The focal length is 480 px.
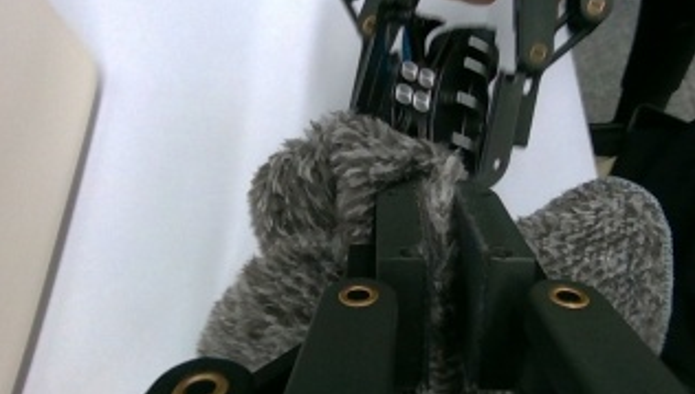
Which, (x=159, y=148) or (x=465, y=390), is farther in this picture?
(x=159, y=148)

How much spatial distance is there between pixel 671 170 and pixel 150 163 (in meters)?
0.366

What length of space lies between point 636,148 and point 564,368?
15.02 inches

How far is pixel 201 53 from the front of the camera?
0.322 metres

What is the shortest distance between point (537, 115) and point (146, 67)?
0.251m

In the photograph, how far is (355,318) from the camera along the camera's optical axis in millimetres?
67

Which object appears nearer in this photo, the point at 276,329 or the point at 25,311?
the point at 276,329

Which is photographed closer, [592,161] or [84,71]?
[592,161]

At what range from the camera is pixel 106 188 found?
0.287 m

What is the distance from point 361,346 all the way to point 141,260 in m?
0.233

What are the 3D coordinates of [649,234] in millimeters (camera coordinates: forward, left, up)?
(116, -78, -10)

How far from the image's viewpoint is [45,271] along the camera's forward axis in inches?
10.22

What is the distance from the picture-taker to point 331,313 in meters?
0.069

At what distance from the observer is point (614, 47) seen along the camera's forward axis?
3.526 ft

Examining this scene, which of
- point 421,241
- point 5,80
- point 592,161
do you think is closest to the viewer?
point 421,241

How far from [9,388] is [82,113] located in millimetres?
150

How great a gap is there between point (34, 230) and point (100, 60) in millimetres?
130

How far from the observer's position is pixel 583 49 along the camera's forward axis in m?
1.082

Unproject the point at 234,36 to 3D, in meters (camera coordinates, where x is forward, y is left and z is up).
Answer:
(0.324, 0.075, 0.107)

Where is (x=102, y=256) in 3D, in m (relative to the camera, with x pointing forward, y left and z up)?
(0.270, 0.131, -0.032)

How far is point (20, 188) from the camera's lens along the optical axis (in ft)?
0.804

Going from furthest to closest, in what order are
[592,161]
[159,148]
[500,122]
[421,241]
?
[159,148]
[592,161]
[500,122]
[421,241]

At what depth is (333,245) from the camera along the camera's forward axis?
0.110 m
